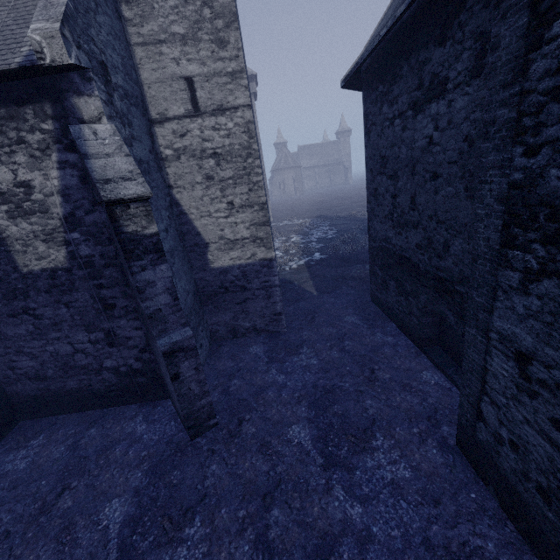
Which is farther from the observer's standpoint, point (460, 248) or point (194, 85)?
point (194, 85)

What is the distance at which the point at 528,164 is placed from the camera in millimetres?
2717

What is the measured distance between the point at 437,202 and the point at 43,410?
10239mm

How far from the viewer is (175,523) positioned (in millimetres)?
4320

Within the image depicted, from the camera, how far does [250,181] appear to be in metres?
7.64

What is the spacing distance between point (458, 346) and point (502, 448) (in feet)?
9.55

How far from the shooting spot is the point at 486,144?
3199 millimetres

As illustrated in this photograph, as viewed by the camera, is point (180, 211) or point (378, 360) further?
point (180, 211)

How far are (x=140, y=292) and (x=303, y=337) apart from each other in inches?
210

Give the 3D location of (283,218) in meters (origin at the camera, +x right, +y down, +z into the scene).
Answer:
(0.39, -7.88, 35.75)

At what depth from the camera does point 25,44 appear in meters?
4.36

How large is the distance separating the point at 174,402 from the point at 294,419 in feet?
8.51

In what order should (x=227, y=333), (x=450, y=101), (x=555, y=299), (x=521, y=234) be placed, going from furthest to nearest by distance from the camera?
(x=227, y=333) → (x=450, y=101) → (x=521, y=234) → (x=555, y=299)

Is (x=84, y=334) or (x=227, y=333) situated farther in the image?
(x=227, y=333)

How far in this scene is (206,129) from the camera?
7.17 metres

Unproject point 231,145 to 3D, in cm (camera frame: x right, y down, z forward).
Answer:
(-127, -351, 732)

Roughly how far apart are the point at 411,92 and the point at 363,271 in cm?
857

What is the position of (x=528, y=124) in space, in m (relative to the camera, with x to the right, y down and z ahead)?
(2.36, -1.47, 2.65)

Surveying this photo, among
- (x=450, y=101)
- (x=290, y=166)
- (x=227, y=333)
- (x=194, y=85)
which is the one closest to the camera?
(x=450, y=101)

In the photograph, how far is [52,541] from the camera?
434 centimetres

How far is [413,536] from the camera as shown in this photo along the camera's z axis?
3.75 m

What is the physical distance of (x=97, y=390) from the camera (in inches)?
269

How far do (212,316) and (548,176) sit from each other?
26.9ft
